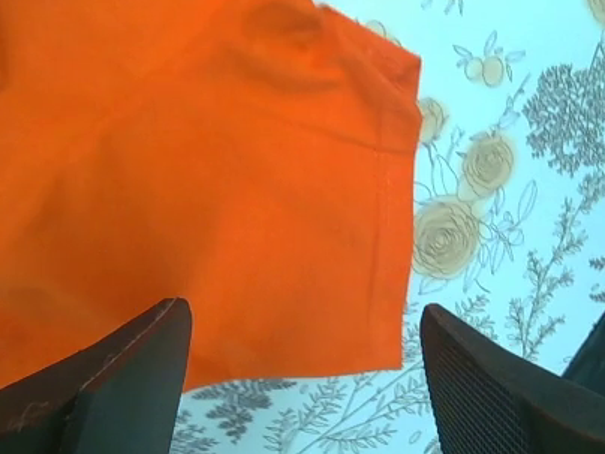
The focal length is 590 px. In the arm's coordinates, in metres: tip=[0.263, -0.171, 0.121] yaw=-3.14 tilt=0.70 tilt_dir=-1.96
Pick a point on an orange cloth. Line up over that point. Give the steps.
Orange cloth: at (105, 111)
Where the gripper would land: (226, 229)
Offset right in the image ≈ -0.045 m
Offset up in the image ≈ 0.048 m
Image right, in the arm's axes = (cos(yaw), sin(yaw)) = (cos(-3.14), sin(-3.14)) = (-1.000, -0.002)
Image up, in the arm's axes = (-sin(yaw), cos(yaw)) = (0.002, -1.000)
Move = offset right · image right + offset up · image up = -0.045 · (-1.000, -0.002) + 0.048 · (0.002, -1.000) = (0.045, -0.048) m
Target = tip + move = (0.263, -0.171) + (0.045, -0.048) = (0.308, -0.219) m
Length of the move = √(0.045² + (-0.048)²) = 0.066 m
Lined up already (within 0.02 m)? 0.066 ≥ 0.02, so no
